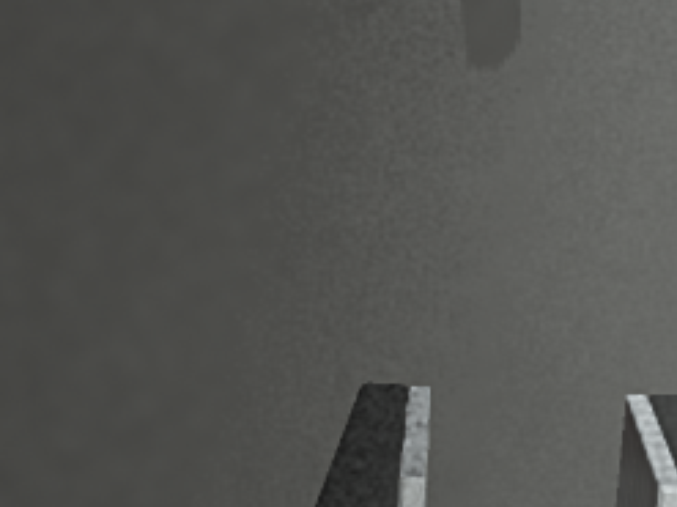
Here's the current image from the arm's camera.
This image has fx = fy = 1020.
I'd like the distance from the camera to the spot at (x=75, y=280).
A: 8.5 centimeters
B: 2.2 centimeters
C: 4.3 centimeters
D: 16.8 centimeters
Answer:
D
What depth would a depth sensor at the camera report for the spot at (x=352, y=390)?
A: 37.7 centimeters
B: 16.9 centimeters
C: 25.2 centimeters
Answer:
B
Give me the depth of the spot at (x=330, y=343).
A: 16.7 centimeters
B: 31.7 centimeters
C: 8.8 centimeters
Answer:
A
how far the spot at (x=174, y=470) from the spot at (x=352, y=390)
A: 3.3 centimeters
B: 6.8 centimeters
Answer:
A
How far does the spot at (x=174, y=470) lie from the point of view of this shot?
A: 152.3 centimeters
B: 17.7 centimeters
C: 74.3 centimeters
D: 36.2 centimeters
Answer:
B
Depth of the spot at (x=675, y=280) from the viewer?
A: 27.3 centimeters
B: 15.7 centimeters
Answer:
B
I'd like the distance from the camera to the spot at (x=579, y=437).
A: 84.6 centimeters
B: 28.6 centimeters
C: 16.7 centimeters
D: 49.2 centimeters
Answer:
C
